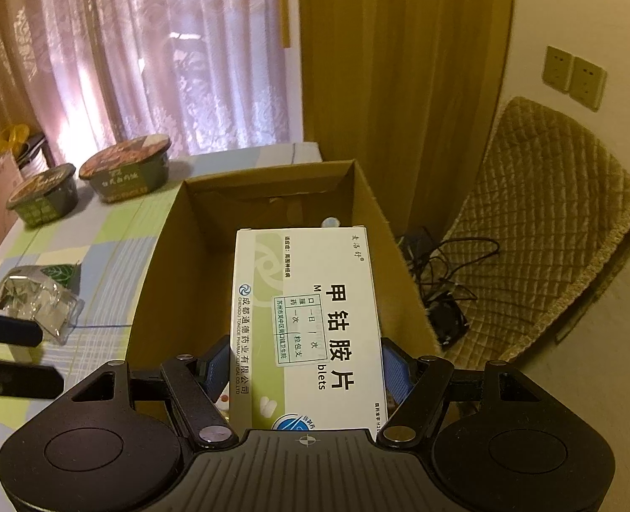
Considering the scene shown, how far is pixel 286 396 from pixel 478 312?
0.723 meters

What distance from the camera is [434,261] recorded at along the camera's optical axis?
812 mm

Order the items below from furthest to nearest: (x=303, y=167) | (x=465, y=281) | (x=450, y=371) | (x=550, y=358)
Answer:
(x=465, y=281) > (x=550, y=358) > (x=303, y=167) > (x=450, y=371)

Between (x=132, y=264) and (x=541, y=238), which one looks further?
(x=541, y=238)

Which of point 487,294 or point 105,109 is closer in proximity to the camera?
point 487,294

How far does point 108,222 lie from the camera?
50.6 centimetres

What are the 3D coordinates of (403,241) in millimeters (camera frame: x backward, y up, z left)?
(-877, 41, -254)

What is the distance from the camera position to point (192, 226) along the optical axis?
14.55 inches

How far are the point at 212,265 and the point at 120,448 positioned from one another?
0.387 metres

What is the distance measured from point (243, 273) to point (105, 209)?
0.573 m

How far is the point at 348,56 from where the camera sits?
56.0cm

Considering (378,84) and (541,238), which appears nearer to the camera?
(541,238)

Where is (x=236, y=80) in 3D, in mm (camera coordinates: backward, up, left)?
(-1284, 826, 361)

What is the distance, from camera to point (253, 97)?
1.352m

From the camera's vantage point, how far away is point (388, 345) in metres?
0.122

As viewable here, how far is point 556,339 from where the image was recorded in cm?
52.7

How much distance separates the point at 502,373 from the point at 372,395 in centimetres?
5.6

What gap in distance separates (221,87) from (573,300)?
153.2 cm

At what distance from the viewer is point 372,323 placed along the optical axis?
13.1 cm

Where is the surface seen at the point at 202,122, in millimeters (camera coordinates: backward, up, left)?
(-1412, 679, 560)

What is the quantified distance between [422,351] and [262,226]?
10.73 inches

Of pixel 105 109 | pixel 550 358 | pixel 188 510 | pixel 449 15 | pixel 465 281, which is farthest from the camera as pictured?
pixel 105 109

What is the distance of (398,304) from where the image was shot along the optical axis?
0.261 metres
